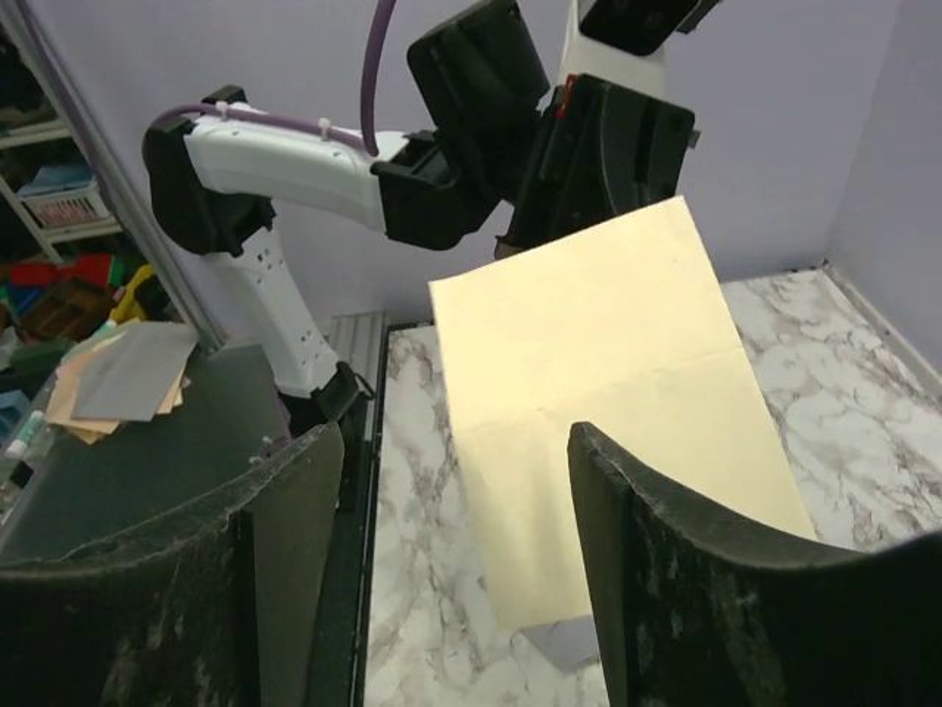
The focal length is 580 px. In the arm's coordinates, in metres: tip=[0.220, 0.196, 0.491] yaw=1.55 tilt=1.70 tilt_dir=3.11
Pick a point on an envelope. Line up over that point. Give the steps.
Envelope: at (642, 376)
Going straight down, the gripper lands: below the picture
Error right in the picture ≈ 0.060 m
Error up in the picture ≈ 0.047 m
Picture right, in the arm's axes = (cos(yaw), sin(yaw)) = (cos(1.55), sin(1.55)) = (0.021, 1.000)
Picture up, in the arm's axes = (-sin(yaw), cos(yaw)) = (-1.000, 0.021)
Move = error right × picture right + error up × picture up = 0.060 × (0.021, 1.000) + 0.047 × (-1.000, 0.021) = (-0.046, 0.061) m
New position = tip + move = (0.220, 0.196) + (-0.046, 0.061) = (0.174, 0.257) m
Distance to move = √((-0.046)² + 0.061²) = 0.076 m
Lined up before moving (within 0.02 m)? 0.076 ≥ 0.02, so no
